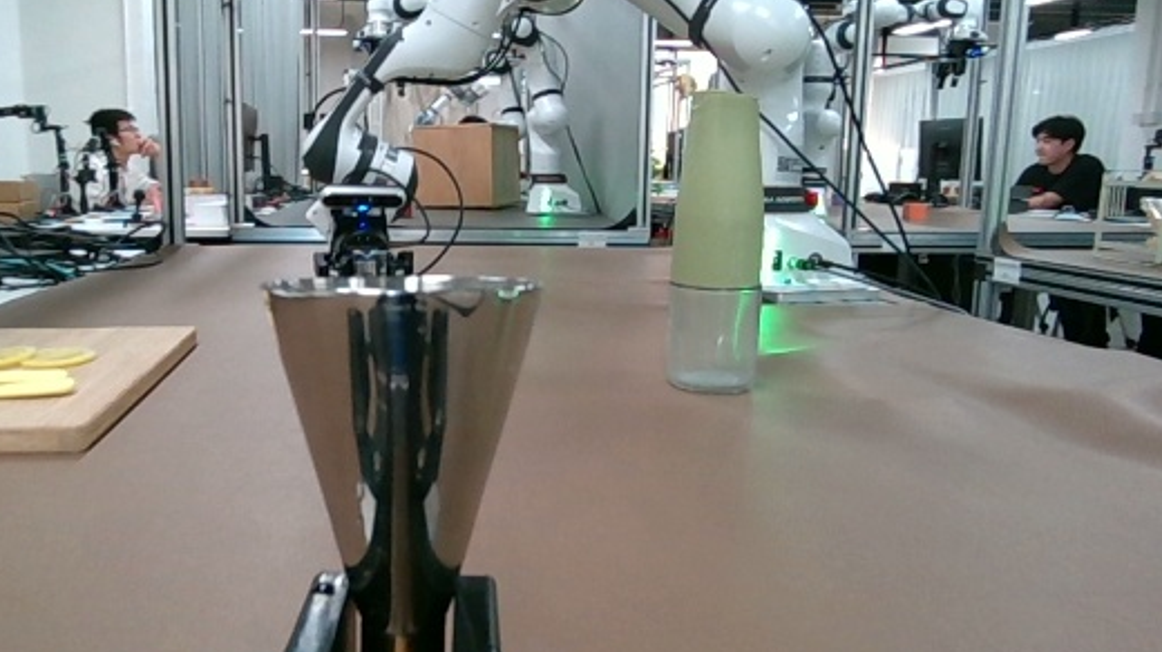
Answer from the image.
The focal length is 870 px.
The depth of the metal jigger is 113 millimetres.
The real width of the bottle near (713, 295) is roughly 68 millimetres.
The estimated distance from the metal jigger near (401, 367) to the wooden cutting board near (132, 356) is 661 millimetres.
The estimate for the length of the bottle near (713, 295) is 231 millimetres.
